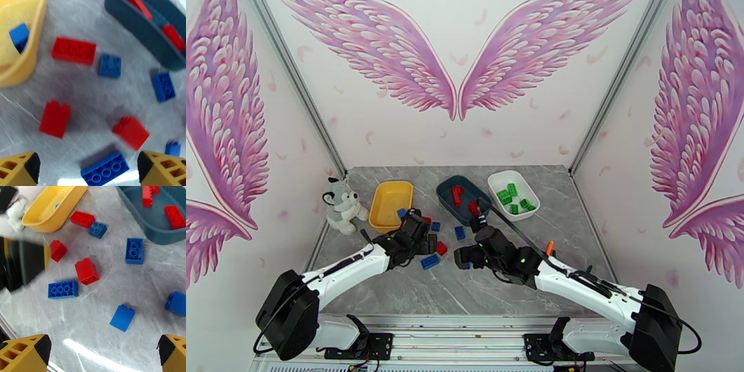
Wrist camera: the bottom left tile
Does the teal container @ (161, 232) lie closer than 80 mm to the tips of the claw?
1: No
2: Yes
1: No

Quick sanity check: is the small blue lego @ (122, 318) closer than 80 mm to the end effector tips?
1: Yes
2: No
2: No

